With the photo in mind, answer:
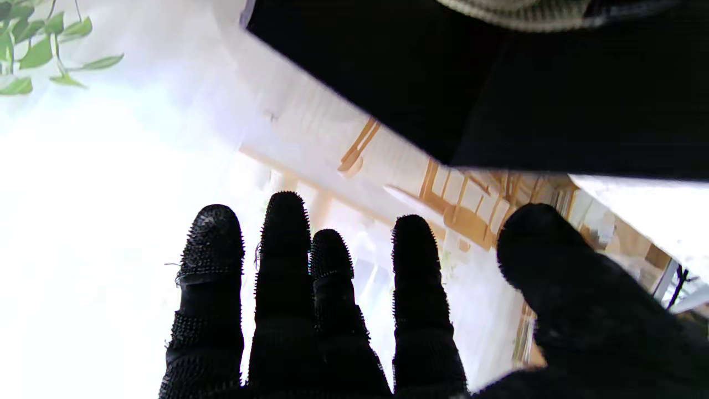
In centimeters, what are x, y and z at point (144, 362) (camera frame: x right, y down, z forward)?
(-23.6, 18.5, 34.8)

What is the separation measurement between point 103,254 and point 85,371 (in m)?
0.13

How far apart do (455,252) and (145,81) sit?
56.4cm

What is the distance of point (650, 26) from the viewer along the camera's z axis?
0.11 metres

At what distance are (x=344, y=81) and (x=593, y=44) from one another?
0.364 feet

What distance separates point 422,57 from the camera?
16.8cm

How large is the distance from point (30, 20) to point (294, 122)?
0.29 m

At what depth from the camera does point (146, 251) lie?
34.8cm

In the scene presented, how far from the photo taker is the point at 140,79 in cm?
34.1

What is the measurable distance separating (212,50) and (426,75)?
31.5cm

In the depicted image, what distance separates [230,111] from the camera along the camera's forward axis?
383 mm

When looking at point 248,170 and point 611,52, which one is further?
point 248,170

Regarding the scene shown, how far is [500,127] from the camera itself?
0.516ft

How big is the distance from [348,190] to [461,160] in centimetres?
29.7

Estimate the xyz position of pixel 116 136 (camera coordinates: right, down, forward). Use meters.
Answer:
(-0.255, -0.074, 0.332)

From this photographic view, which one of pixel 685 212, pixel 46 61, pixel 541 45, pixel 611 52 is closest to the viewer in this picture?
pixel 611 52

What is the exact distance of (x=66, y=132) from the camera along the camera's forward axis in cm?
31.2

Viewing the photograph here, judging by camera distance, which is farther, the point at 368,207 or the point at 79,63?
the point at 368,207

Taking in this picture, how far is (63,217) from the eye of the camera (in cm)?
31.3

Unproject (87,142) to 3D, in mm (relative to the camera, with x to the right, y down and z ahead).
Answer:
(-278, -65, 321)

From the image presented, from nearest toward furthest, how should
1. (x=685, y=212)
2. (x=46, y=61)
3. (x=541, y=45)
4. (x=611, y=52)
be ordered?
(x=611, y=52), (x=541, y=45), (x=46, y=61), (x=685, y=212)

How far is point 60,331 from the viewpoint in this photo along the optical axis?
312mm

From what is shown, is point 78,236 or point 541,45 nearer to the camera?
point 541,45
